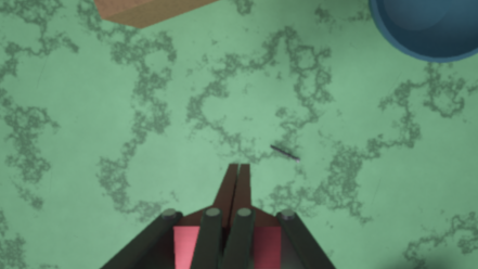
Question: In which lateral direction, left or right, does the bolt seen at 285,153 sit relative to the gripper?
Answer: right

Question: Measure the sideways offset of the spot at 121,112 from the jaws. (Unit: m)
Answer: 0.10 meters to the left

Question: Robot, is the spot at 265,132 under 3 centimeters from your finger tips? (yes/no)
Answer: no

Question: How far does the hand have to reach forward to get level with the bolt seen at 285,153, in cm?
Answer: around 7 centimeters

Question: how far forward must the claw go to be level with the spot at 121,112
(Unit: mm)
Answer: around 69 millimeters

